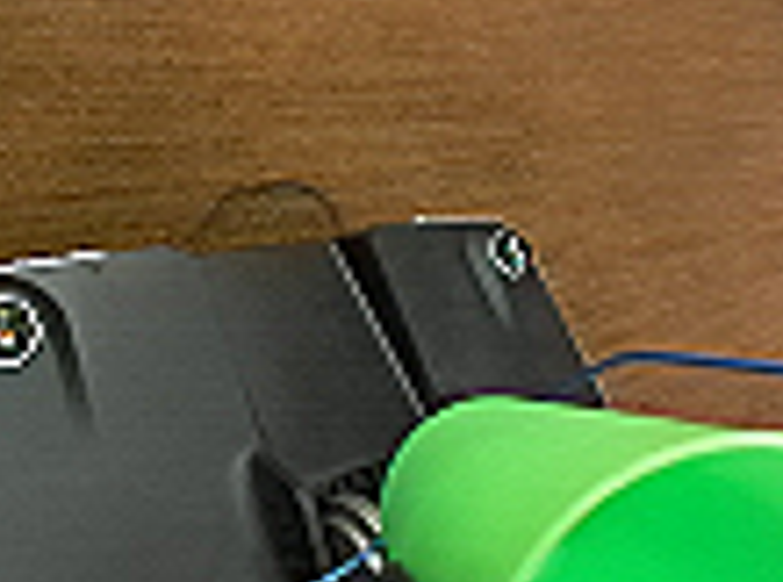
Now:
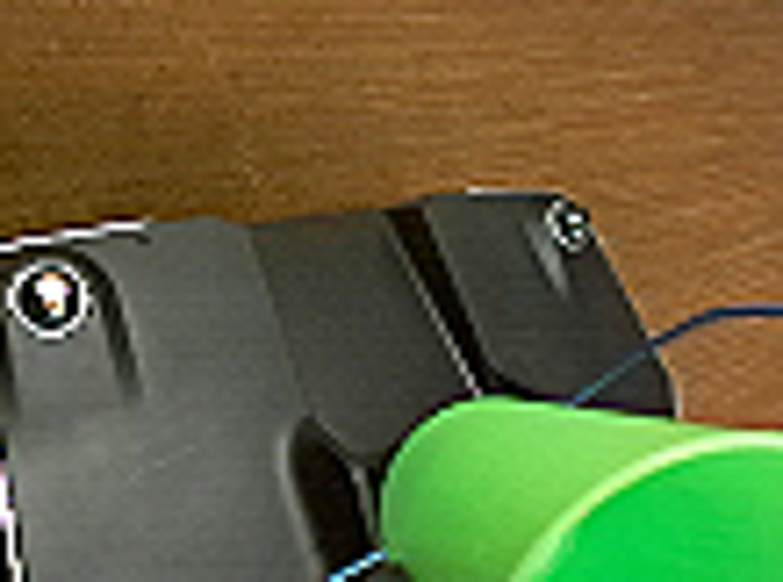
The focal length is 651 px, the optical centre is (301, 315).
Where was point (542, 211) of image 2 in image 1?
[485, 241]
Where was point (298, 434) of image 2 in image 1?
[248, 461]
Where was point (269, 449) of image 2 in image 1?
[220, 475]
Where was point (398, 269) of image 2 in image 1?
[348, 297]
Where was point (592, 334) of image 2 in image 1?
[532, 359]
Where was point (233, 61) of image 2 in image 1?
[186, 92]
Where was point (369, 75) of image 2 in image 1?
[320, 108]
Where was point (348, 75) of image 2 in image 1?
[299, 108]
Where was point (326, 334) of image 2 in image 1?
[278, 361]
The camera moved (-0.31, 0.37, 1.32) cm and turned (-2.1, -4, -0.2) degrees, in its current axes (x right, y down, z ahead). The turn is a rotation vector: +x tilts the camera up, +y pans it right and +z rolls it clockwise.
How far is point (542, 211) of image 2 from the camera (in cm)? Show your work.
Same point in image 1: (485, 241)
Lens distortion: small
With the camera's turn undone = (485, 241) rotated by (2.1, 4, 0.2) degrees = (537, 215)
Parallax in x = 537 - 542 = -5 px, too small to triangulate
Estimated depth ≈ 72.6 cm
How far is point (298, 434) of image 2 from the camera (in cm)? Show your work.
Same point in image 1: (248, 461)
Lens distortion: small
With the camera's turn undone = (248, 461) rotated by (2.1, 4, 0.2) degrees = (293, 436)
Parallax in x = 293 - 298 = -5 px, too small to triangulate
Estimated depth ≈ 49.3 cm
